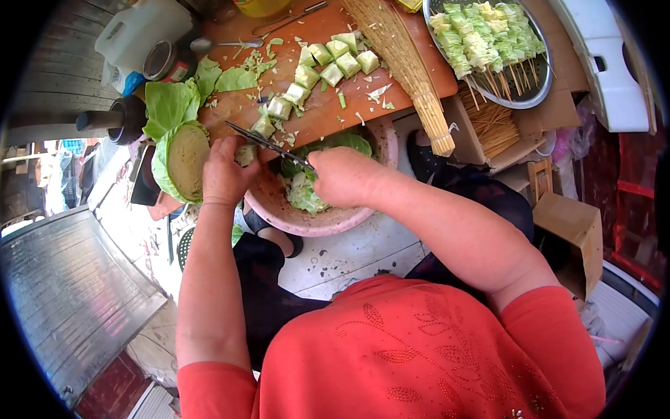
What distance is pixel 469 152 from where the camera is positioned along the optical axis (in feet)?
1.53

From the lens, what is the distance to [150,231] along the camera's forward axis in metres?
0.71

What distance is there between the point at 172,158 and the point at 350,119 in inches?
12.17

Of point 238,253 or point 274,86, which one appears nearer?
point 274,86

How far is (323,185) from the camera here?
272 millimetres

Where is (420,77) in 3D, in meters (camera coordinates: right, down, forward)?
(0.146, -0.223, 0.307)

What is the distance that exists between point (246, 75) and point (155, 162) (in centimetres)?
22.9

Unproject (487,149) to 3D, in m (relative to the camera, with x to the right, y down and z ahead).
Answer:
(0.421, -0.161, 0.486)

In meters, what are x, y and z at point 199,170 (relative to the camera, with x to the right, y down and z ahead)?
(-0.246, -0.068, 0.342)

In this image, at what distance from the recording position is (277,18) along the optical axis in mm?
304

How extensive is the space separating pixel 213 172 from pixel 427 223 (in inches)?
11.68

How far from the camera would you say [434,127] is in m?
0.34

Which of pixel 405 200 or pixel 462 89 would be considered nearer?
pixel 405 200

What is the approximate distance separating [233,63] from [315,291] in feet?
2.42

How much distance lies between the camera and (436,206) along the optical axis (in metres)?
0.21

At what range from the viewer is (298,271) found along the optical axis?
741 mm

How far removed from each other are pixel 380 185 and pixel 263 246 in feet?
1.18

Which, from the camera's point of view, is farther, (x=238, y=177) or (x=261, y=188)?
(x=261, y=188)

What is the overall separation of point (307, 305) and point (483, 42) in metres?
0.59

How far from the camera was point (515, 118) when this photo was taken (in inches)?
19.17

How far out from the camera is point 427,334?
15.7 cm

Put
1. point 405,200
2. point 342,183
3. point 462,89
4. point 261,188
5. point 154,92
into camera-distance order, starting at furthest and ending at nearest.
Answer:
point 261,188
point 462,89
point 154,92
point 342,183
point 405,200

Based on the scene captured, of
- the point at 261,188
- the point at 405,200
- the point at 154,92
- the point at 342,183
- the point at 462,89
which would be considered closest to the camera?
the point at 405,200
